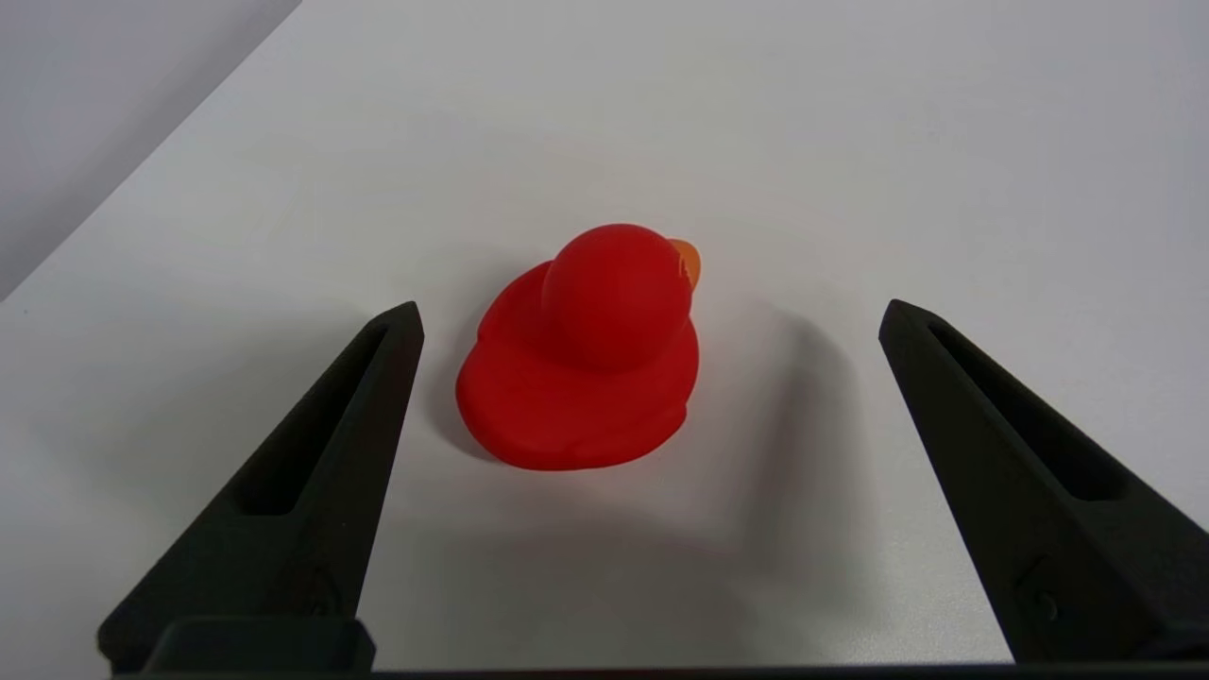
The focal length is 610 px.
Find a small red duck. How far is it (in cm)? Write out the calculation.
Location: (577, 376)
Opposite edges: (576, 469), (578, 236)
Size in the image = √((578 − 576)² + (469 − 236)²) = 233 px
Actual size ≈ 4.4 cm
Depth = focal length × actual size ÷ size in the image = 610 × 4.4 ÷ 233 = 11.5 cm
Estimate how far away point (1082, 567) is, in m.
0.069
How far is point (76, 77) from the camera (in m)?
0.152
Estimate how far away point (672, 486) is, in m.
0.130
